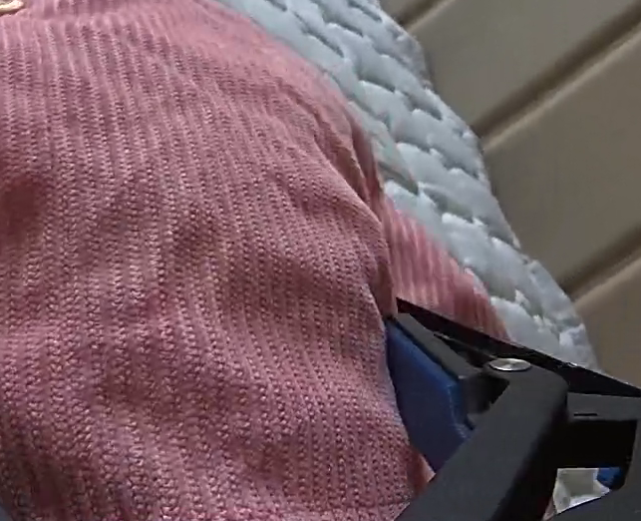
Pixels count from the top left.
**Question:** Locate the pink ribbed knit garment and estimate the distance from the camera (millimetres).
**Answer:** x=143, y=190, 141 millimeters

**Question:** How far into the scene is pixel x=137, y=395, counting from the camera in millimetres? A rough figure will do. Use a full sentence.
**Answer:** In camera coordinates, pixel x=137, y=395 has a depth of 124 millimeters.

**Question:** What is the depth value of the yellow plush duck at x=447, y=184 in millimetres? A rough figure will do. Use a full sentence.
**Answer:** No yellow plush duck in view, so I can't say.

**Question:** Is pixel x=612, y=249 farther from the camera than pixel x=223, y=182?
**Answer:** yes

